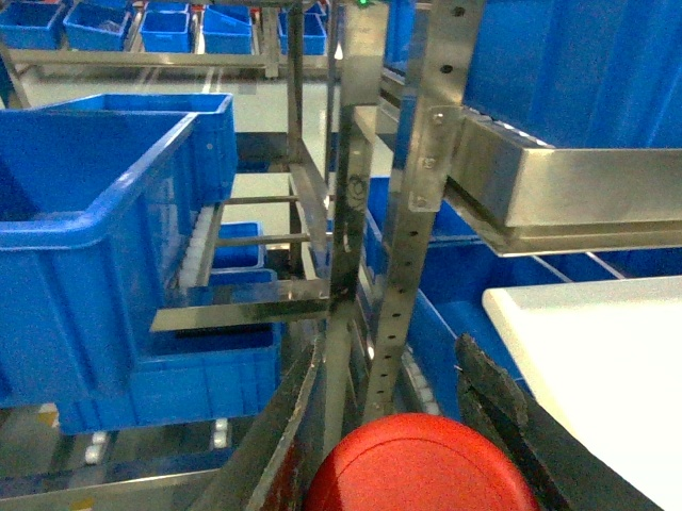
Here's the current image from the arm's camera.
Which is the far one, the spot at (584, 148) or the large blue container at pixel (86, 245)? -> spot at (584, 148)
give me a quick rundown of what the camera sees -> The gripper's dark fingers are around a smooth, round red object at the bottom of the view. Behind it is a metal frame with blue plastic bins on and around it, and a flat white surface is on the right.
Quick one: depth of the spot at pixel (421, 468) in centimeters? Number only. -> 6.7
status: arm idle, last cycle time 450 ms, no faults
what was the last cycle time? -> 450 ms
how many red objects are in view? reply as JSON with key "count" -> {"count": 1}
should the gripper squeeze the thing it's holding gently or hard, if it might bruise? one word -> gently
